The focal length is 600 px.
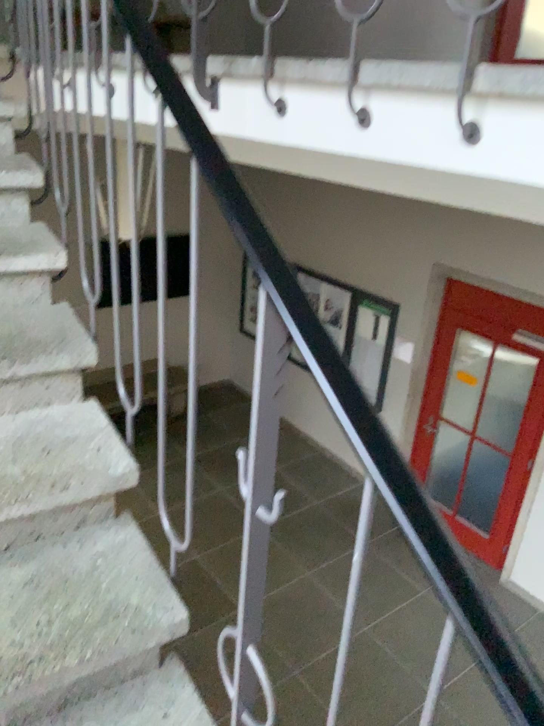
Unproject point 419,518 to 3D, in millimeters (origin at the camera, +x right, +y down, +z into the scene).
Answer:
(150, 166, 611)

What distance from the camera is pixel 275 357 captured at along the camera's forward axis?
0.82 meters

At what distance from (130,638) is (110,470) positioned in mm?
359

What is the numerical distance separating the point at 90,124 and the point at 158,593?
120 centimetres

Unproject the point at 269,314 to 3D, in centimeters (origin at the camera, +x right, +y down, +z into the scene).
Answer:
(0, -5, 76)

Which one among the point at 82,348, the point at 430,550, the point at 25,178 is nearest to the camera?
the point at 430,550

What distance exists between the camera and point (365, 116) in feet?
4.67

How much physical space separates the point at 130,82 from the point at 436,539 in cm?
176

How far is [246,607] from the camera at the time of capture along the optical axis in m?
1.05

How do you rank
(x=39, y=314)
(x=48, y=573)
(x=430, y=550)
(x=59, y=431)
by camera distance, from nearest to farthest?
(x=430, y=550)
(x=48, y=573)
(x=59, y=431)
(x=39, y=314)

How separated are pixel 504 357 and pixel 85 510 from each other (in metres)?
4.16

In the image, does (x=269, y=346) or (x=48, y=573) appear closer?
(x=269, y=346)

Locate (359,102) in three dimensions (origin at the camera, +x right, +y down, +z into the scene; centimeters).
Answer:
(21, -59, 141)

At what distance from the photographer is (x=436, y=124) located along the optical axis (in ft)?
4.24

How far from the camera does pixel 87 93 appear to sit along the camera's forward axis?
65.4 inches

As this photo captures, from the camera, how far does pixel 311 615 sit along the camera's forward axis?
4.63 metres

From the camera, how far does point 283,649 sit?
4215 millimetres

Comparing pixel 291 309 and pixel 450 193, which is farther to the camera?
pixel 450 193

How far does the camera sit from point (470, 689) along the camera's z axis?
3859mm

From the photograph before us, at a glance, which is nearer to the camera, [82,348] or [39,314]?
[82,348]

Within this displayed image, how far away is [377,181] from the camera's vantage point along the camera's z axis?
1572 mm

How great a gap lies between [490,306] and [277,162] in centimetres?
351

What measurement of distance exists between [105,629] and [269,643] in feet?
11.5
